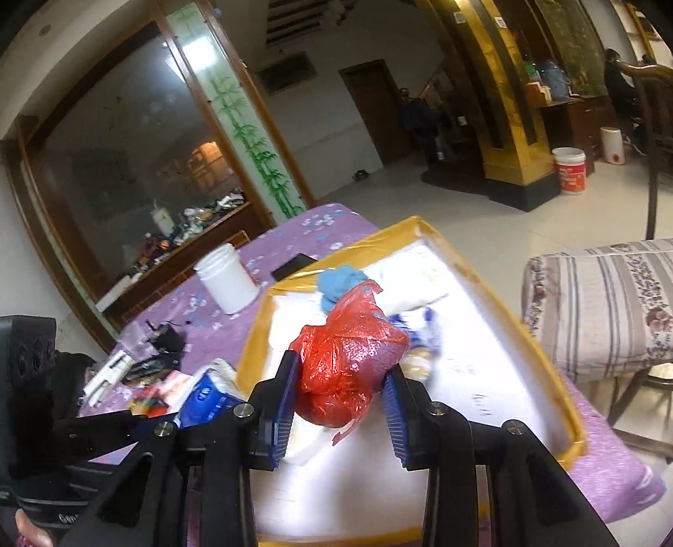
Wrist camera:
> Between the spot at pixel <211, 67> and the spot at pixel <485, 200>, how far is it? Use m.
2.28m
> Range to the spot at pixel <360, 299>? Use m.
0.13m
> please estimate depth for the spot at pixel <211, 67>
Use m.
1.09m
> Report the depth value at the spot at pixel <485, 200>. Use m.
2.09m
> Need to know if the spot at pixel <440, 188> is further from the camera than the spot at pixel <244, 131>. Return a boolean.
true
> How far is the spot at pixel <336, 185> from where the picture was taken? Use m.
4.64m
